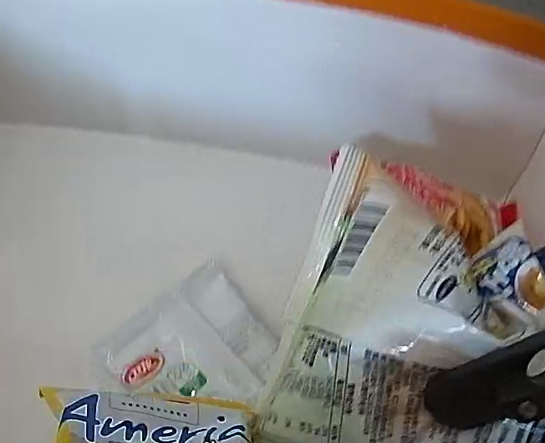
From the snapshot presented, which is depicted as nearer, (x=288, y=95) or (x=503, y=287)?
(x=503, y=287)

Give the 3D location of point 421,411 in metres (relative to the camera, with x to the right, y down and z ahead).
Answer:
(0.045, 0.054, 0.173)

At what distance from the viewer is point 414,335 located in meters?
0.173

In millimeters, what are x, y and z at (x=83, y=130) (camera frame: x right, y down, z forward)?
(-89, -46, 289)

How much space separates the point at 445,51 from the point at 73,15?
15.2 centimetres

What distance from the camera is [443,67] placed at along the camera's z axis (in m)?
0.244

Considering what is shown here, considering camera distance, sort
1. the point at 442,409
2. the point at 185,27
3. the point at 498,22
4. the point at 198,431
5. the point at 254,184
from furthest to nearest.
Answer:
the point at 254,184 > the point at 185,27 > the point at 498,22 > the point at 442,409 > the point at 198,431

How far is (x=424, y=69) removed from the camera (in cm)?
24.8

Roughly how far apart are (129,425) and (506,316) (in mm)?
110

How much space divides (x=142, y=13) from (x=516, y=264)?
17.2 cm

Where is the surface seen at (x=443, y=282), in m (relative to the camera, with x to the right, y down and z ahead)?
(0.050, 0.016, 0.175)

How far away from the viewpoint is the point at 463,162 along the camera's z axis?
285 millimetres

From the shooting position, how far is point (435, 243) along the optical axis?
181 millimetres

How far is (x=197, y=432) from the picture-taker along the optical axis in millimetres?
141

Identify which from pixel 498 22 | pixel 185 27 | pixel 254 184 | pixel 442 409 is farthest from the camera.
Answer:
pixel 254 184

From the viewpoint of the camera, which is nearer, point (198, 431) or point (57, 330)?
point (198, 431)

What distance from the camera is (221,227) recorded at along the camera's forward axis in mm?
262

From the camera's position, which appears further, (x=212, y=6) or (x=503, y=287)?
(x=212, y=6)

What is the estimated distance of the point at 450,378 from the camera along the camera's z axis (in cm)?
16.1

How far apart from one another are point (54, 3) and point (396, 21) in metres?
0.137

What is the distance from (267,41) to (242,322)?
0.115m

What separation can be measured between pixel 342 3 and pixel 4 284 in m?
0.178

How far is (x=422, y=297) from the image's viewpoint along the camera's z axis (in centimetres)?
17.4
